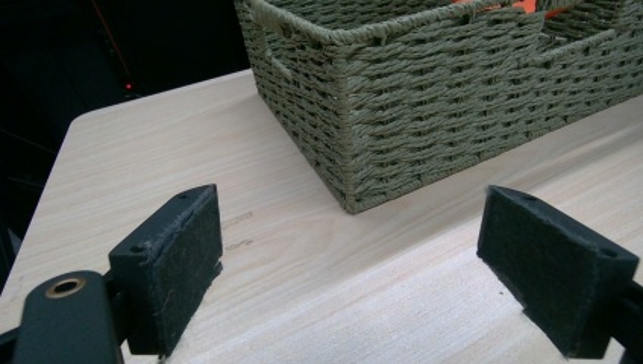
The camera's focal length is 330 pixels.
Question: I'd like the distance from the camera to point 50,105.
Answer: 42.6 in

Question: What distance separates point 372,53 from the camera?
Answer: 7.0 in

Question: Distance of point 278,178 from the lens?
Answer: 10.9 in

Question: Which is the far one, point 58,164 or point 613,37?
Answer: point 58,164

Question: Of point 184,150 and point 464,247, which one is farther from the camera?
Answer: point 184,150

